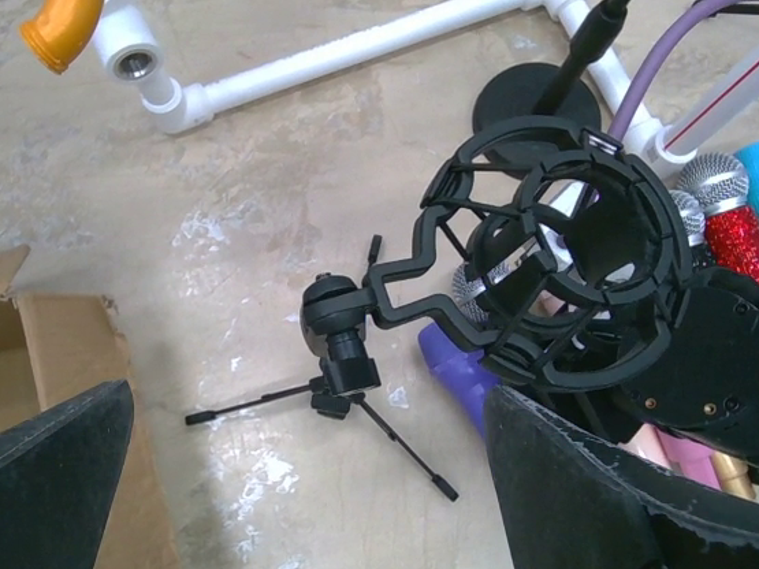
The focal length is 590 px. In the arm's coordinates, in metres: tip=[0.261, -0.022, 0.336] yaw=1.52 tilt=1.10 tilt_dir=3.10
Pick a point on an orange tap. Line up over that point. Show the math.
Orange tap: pixel (56, 32)
Going straight down, the gripper lands at: (335, 433)
Gap right in the image ≈ -0.094 m
Gap up in the image ≈ 0.130 m
Image right, in the arm's axes = (cos(yaw), sin(yaw)) = (cos(1.52), sin(1.52)) = (0.051, 0.999)
Image up, in the arm's axes = (-sin(yaw), cos(yaw)) = (-0.999, 0.051)
Move = gap right · image right + gap up · image up = -0.094 · (0.051, 0.999) + 0.130 · (-0.999, 0.051) = (-0.135, -0.087) m
Goal = tip + move = (0.261, -0.022) + (-0.135, -0.087) = (0.126, -0.109) m
Length of the move = √((-0.135)² + (-0.087)²) = 0.161 m
Lined up before the move (within 0.02 m)? 0.161 ≥ 0.02, so no
